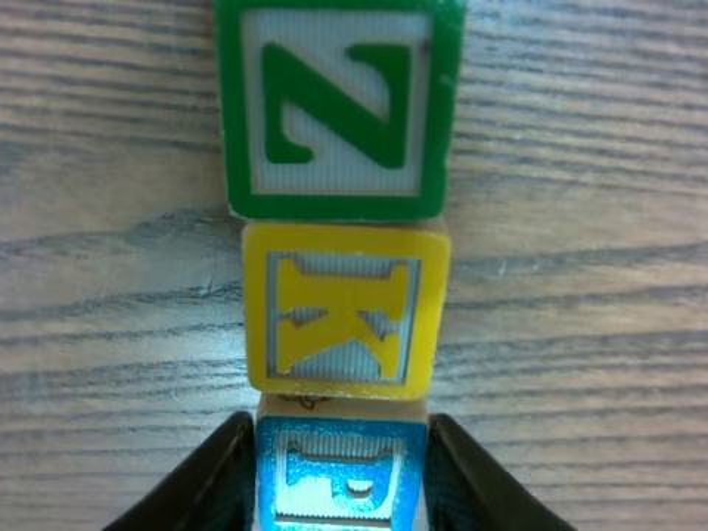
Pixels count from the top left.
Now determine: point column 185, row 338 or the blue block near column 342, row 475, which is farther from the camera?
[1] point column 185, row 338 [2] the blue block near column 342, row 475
1
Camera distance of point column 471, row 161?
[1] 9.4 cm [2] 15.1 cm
1
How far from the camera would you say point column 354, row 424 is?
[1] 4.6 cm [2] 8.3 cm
2
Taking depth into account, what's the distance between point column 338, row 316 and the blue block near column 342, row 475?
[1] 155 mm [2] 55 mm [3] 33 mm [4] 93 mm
3
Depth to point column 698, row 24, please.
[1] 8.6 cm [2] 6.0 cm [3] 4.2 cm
1
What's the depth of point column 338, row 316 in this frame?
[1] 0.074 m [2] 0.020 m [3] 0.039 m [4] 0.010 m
1
